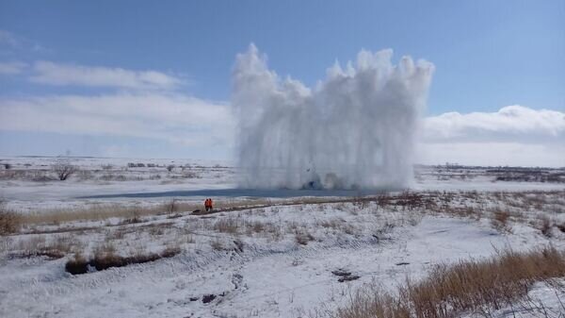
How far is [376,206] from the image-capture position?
89.5ft

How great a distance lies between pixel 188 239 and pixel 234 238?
1906mm

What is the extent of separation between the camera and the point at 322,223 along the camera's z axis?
21.1 meters

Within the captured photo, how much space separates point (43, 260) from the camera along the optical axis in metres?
14.0

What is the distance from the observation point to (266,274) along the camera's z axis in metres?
14.1

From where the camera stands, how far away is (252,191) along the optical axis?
4906 centimetres

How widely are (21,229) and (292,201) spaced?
64.0 ft

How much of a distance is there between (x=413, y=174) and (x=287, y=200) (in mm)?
28971

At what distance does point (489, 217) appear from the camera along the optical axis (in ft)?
78.8

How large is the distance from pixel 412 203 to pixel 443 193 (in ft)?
37.5

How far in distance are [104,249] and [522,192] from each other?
4568 cm

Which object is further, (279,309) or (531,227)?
(531,227)

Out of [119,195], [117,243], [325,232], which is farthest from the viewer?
[119,195]

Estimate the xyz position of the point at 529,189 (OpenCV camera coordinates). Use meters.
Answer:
(32.71, 3.99, 54.84)

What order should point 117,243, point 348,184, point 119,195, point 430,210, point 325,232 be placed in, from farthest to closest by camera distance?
point 348,184 > point 119,195 > point 430,210 > point 325,232 > point 117,243

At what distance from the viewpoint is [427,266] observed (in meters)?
13.9

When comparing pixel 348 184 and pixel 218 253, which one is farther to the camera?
pixel 348 184

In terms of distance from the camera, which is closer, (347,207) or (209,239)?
(209,239)

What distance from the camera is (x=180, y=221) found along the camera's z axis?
20.9m

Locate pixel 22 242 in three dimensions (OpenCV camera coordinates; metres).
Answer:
(-9.78, 3.11, 15.56)

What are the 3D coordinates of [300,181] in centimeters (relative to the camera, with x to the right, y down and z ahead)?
(248, 305, 5594)

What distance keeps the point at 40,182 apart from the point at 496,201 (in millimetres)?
55102

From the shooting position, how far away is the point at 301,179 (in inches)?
2206
